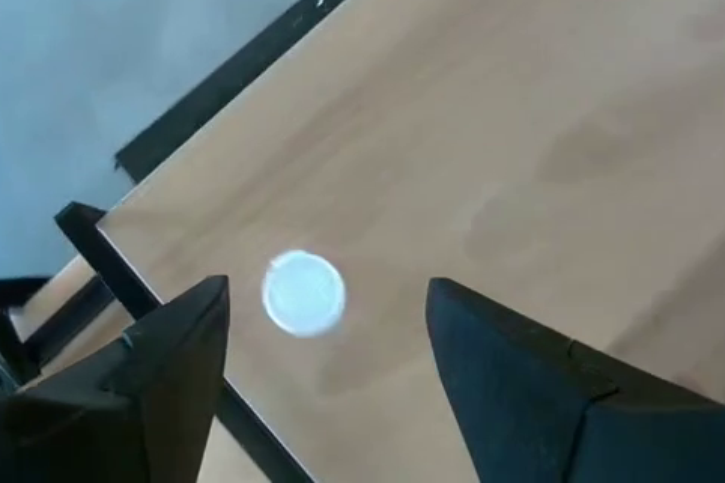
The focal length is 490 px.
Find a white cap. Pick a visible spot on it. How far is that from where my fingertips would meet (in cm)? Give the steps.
Where the fingertips would meet: at (338, 301), depth ≈ 11.0 cm
White cap: at (306, 295), depth ≈ 22.1 cm
Forward = object depth - fingertip depth = 22.1 - 11.0 = 11.1 cm
Right of the fingertips ≈ -0.4 cm
Down from the fingertips ≈ 1.7 cm
Distance = √(forward² + right² + down²) = √(11.1² + (-0.4)² + 1.7²) = 11.2 cm
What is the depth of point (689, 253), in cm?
21.5
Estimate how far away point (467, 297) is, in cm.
9.4
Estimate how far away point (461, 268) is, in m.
0.219
